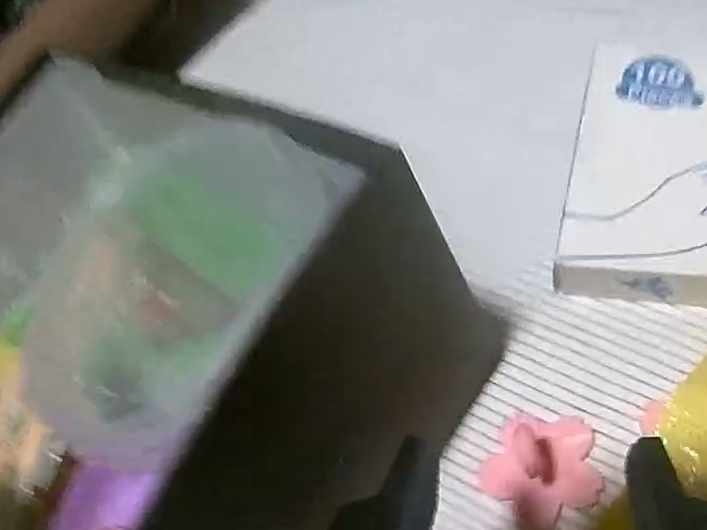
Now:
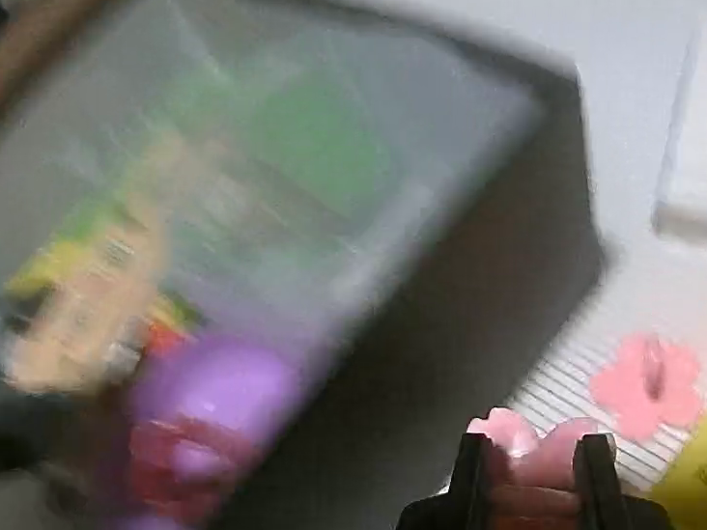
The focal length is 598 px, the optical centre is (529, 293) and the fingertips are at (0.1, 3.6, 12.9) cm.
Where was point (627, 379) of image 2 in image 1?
[519, 464]
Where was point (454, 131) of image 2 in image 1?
[291, 214]
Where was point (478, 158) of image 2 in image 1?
[314, 238]
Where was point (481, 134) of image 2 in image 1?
[318, 214]
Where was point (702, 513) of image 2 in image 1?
out of view
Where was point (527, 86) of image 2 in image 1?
[353, 170]
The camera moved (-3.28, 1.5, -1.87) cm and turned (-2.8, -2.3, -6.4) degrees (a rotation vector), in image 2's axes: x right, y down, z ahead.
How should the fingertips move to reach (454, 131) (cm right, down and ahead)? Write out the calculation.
Match in image 1: (291, 214)
Lens distortion: too large to triangulate
Depth ≈ 16.0 cm
Right of the camera ≈ -2.1 cm
Down from the camera ≈ -4.5 cm
From the fingertips = (right, down, depth) − fingertips = (-2.1, -4.5, 16.0) − (0.1, 3.6, 12.9) = (-2.2, -8.1, 3.1) cm
Between the fingers? no
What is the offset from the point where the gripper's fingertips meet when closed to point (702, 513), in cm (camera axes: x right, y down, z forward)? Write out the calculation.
Match in image 1: out of view, so can't triangulate
Depth ≈ 16.3 cm
Right of the camera ≈ 5.1 cm
Down from the camera ≈ 6.5 cm
From the fingertips = (right, down, depth) − fingertips = (5.1, 6.5, 16.3) − (0.1, 3.6, 12.9) = (5.0, 2.9, 3.4) cm
Between the fingers? no
